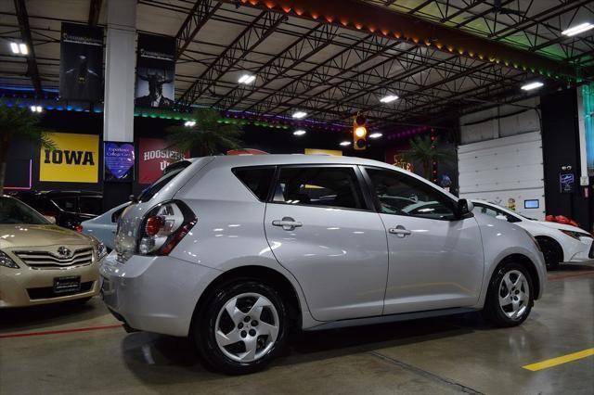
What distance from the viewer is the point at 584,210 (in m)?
19.3

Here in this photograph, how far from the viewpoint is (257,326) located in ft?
9.83

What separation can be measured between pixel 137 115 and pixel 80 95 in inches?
576

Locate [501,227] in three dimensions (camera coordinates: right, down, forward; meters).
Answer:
(1.91, 0.28, 4.16)

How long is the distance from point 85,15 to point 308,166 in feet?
47.5

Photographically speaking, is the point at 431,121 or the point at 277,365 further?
the point at 431,121

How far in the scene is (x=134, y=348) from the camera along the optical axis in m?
3.62

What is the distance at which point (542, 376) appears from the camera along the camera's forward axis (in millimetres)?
2965

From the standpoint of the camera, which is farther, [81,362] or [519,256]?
[519,256]

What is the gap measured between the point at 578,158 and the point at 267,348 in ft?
70.2

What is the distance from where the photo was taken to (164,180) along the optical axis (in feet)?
11.1

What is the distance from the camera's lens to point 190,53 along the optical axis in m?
18.2

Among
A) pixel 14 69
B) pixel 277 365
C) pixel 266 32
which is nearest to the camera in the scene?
pixel 277 365

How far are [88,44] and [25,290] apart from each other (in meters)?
8.36

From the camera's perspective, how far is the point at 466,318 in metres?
4.63

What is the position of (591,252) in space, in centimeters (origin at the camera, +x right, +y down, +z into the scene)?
(427, 80, 646)

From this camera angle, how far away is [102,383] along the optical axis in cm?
286

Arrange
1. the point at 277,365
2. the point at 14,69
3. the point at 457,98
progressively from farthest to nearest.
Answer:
the point at 457,98 > the point at 14,69 > the point at 277,365

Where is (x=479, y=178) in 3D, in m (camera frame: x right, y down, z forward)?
(10.44, -1.09, 25.50)

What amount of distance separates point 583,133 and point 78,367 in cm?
2237

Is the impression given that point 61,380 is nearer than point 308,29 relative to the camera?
Yes

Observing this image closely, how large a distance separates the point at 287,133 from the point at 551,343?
83.6ft

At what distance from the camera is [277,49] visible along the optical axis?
717 inches
